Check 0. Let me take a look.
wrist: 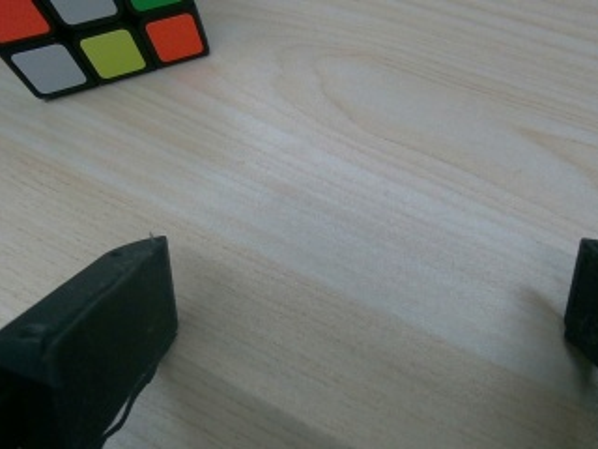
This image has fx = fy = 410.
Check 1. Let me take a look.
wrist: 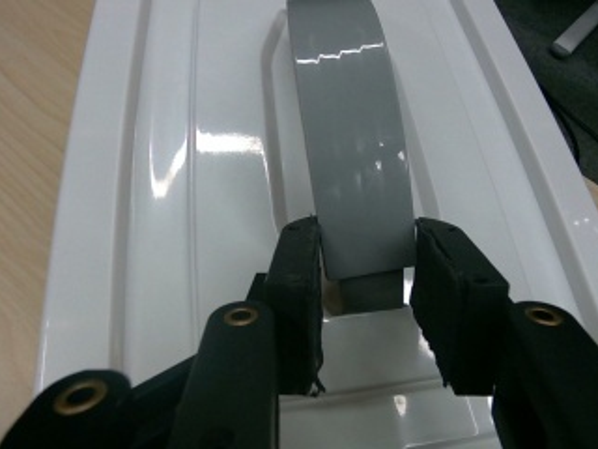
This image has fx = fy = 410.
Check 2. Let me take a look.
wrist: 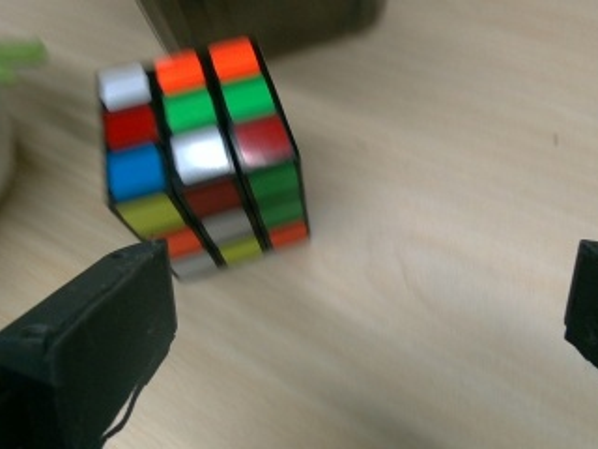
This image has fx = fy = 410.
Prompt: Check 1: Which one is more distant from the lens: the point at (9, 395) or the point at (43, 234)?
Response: point at (43, 234)

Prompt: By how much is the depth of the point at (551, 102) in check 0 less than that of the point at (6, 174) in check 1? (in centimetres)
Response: 15

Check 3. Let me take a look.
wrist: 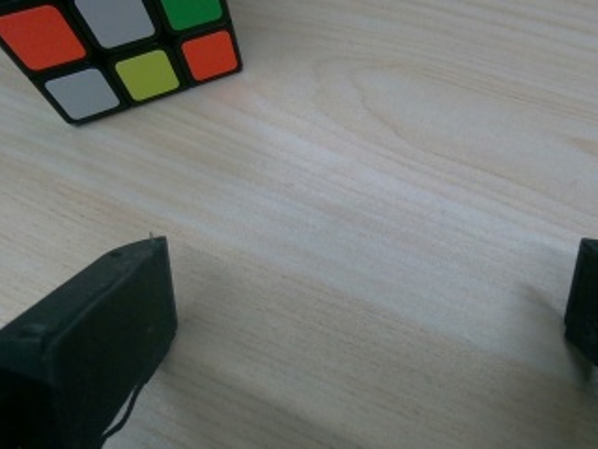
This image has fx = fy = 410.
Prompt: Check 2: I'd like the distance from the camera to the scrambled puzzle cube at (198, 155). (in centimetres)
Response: 12

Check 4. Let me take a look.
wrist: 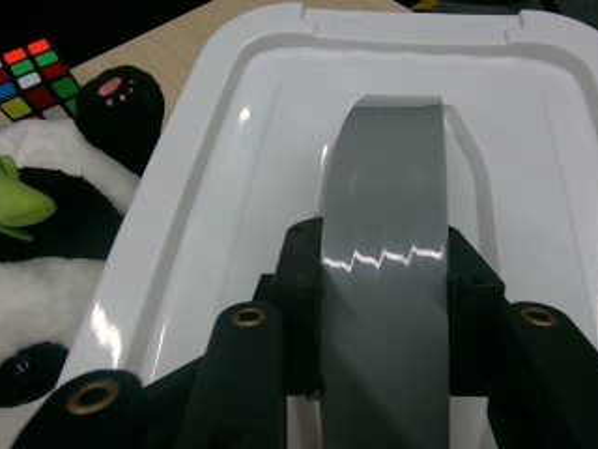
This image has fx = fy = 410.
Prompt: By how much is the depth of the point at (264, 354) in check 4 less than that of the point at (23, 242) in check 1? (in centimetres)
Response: 19

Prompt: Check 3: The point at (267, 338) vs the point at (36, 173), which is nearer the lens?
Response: point at (267, 338)

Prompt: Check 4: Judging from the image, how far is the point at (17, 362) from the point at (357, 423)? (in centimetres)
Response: 16

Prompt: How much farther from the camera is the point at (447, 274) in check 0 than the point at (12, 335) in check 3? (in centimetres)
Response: 5

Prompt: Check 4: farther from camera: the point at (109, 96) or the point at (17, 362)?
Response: point at (109, 96)

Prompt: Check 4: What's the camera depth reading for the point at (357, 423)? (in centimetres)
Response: 8

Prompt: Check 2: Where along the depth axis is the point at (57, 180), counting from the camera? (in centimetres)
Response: 20

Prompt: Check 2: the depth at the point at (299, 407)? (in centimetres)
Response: 14

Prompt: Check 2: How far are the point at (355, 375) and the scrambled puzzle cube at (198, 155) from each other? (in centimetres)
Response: 9

